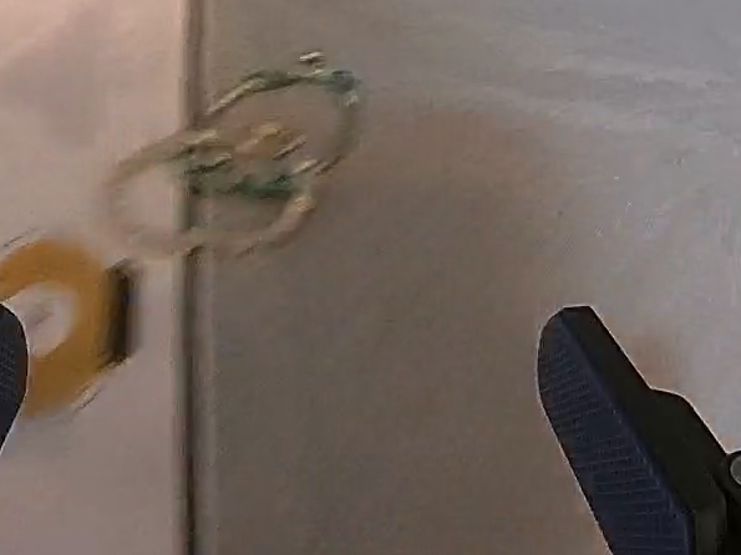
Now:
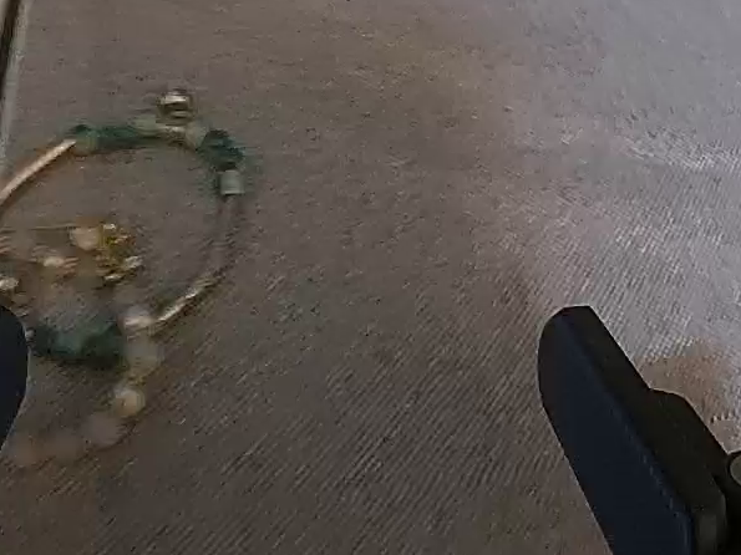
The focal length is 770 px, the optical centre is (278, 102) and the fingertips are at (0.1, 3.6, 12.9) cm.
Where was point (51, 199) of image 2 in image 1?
[239, 114]
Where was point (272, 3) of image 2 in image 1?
out of view
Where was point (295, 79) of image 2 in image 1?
[393, 41]
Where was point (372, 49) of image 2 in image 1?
[447, 23]
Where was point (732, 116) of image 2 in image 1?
[709, 54]
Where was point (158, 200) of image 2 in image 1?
[308, 109]
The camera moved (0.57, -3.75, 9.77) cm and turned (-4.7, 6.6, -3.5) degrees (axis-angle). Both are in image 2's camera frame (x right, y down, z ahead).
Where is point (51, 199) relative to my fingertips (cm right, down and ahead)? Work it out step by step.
Same point in image 1: (239, 114)
Lens distortion: small
Corrected for the turn = (239, 114) rotated by (4.7, -6.6, 3.5) degrees = (150, 45)
Disparity in y = 45 - 199 = -154 px
Pixels from centre = 45 - 102 = -57 px
Depth = (focal length · move down - pixels from centre · move ahead) / disparity = (770 · (-3.75) - (-57) · 9.77) / (-154) = (-2887.5 - (-556.89)) / (-154) = -2330.61 / (-154) = 15.1 cm
Right of the camera ≈ -4.6 cm
Down from the camera ≈ 2.0 cm
From the fingertips = (right, down, depth) - fingertips = (-4.6, 2.0, 15.1) - (0.1, 3.6, 12.9) = (-4.7, -1.6, 2.2) cm
Between the fingers? no
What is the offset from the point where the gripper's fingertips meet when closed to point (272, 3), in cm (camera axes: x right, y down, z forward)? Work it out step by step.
Same point in image 1: out of view, so can't triangulate
Depth by eye ≈ 19.0 cm
Right of the camera = (x - centre x) · depth / focal length = (272 - 278) · 19.0 / 770 = -0.1 cm
Down from the camera = (y - centre y) · depth / focal length = (3 - 102) · 19.0 / 770 = -2.4 cm
From the fingertips = (right, down, depth) - fingertips = (-0.1, -2.4, 19.0) - (0.1, 3.6, 12.9) = (-0.2, -6.0, 6.1) cm
Between the fingers? no
